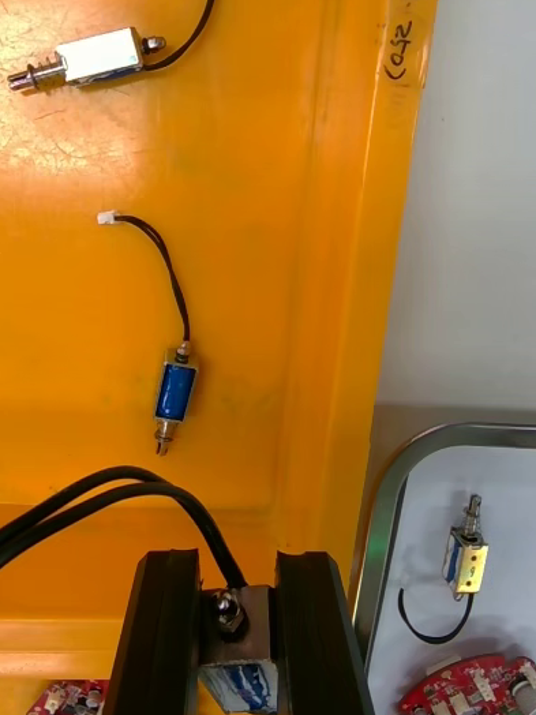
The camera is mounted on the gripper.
Input: distance camera pixel (259, 446)
Output: From the lens, pixel (259, 446) is about 26.7cm away.
Input: distance camera pixel (467, 63)
Output: From the lens, pixel (467, 63) is about 22.2cm away.
Input: distance camera pixel (236, 38)
Output: From the lens, pixel (236, 38) is about 20.6cm away.
Input: distance camera pixel (348, 53)
Output: From the lens, pixel (348, 53) is about 18.0cm away.
Input: distance camera pixel (491, 292)
Output: From the lens, pixel (491, 292) is about 25.7cm away.
